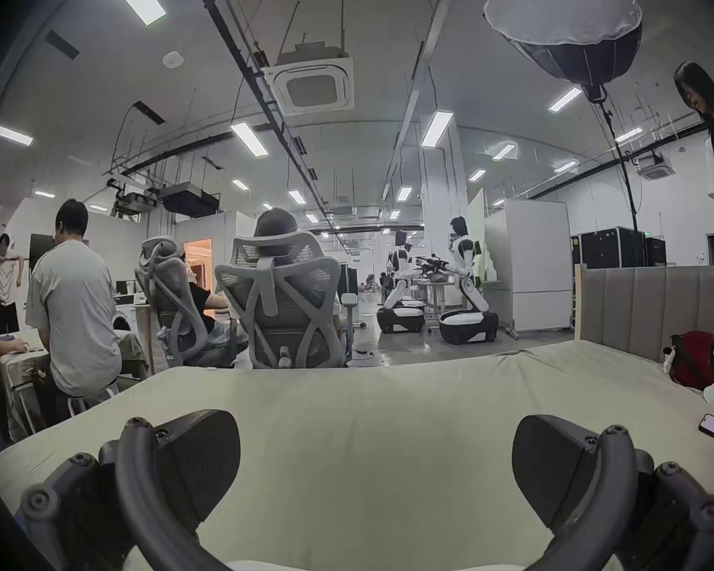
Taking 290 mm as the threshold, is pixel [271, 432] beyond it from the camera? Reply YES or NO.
YES
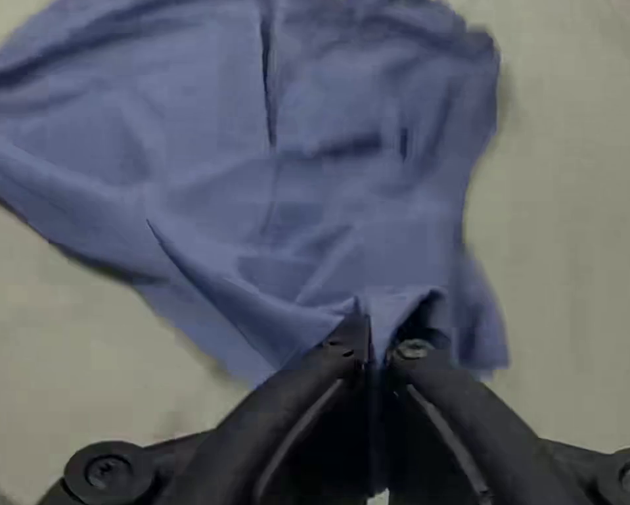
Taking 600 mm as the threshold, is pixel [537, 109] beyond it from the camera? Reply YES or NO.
NO
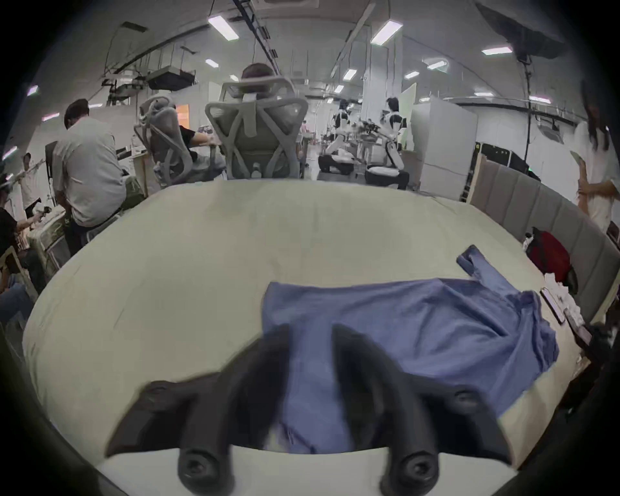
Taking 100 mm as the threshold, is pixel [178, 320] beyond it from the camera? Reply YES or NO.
YES
